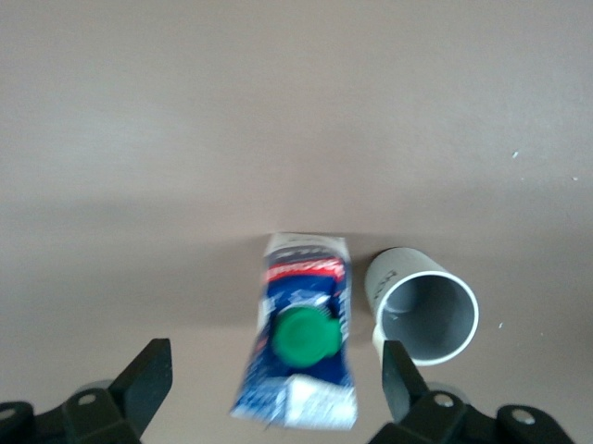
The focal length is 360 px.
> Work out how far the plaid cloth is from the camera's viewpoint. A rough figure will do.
No plaid cloth in this image.
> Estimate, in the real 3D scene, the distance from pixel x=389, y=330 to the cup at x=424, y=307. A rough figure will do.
~5 cm.
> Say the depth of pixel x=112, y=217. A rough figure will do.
~38 cm.
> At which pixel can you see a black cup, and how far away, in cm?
Not in frame.
